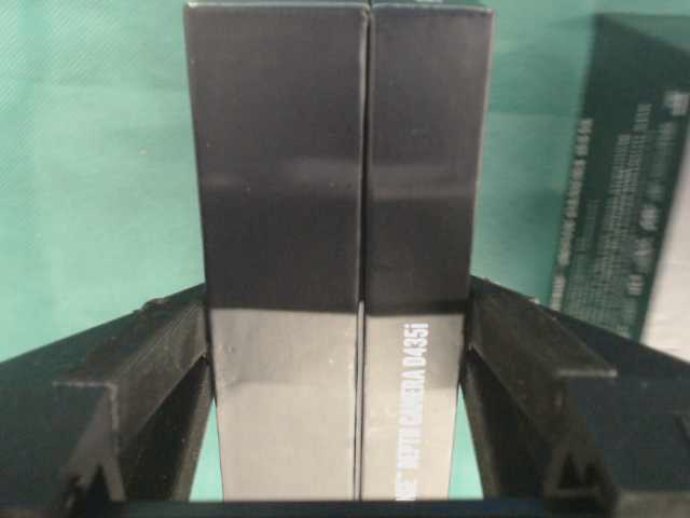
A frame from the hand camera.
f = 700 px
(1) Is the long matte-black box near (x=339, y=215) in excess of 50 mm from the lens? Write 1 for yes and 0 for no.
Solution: 1
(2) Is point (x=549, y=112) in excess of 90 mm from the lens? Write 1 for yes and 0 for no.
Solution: 1
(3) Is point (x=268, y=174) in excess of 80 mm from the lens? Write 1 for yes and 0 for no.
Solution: 1
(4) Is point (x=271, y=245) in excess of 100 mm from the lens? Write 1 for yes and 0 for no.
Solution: 1
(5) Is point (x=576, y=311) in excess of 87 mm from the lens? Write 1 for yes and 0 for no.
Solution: 1
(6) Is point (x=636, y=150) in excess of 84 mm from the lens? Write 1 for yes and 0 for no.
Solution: 1
